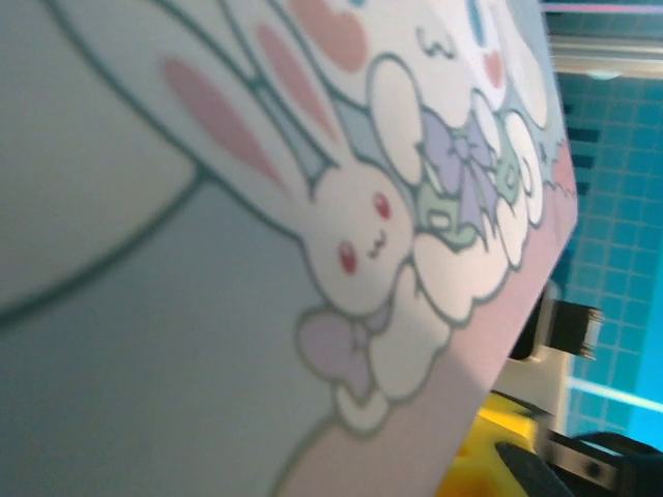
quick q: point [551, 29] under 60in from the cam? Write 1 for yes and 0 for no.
1
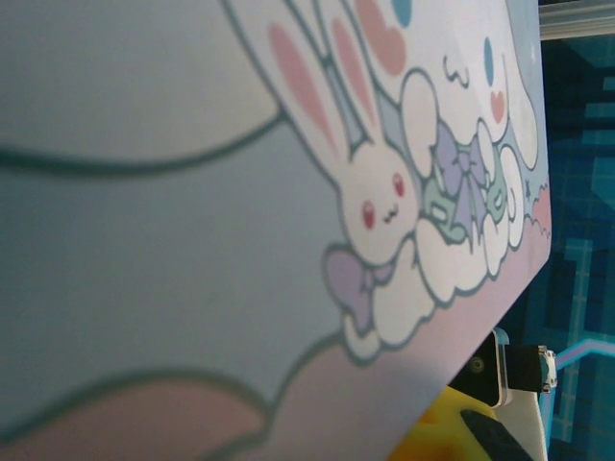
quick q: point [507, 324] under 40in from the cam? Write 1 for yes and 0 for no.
1
